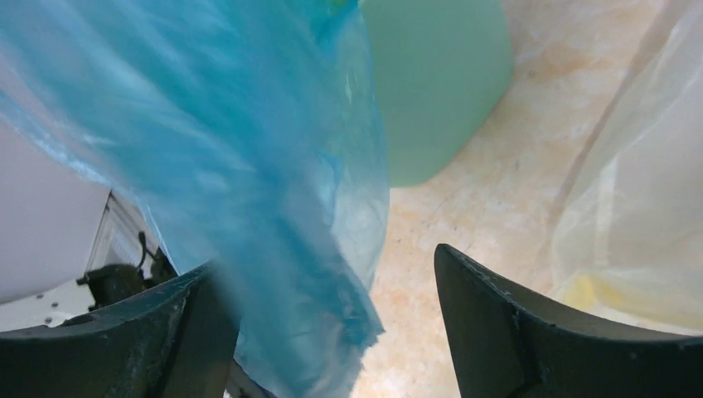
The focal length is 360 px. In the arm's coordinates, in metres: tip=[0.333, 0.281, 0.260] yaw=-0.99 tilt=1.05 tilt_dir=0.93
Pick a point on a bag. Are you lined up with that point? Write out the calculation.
Bag: at (628, 234)
Spot straight below the gripper: (471, 239)
Gap right in the image ≈ 0.122 m
Gap up in the image ≈ 0.005 m
Image right, in the arm's axes = (cos(yaw), sin(yaw)) = (cos(-0.99), sin(-0.99)) = (0.549, -0.836)
Image up, in the arm's axes = (-sin(yaw), cos(yaw)) = (0.836, 0.549)
Move = gap right × image right + gap up × image up = 0.122 × (0.549, -0.836) + 0.005 × (0.836, 0.549) = (0.071, -0.099) m
Goal = tip + move = (0.333, 0.281) + (0.071, -0.099) = (0.404, 0.182) m
Distance to move = √(0.071² + (-0.099)²) = 0.122 m
Lined up (within 0.02 m)? 0.122 ≥ 0.02, so no
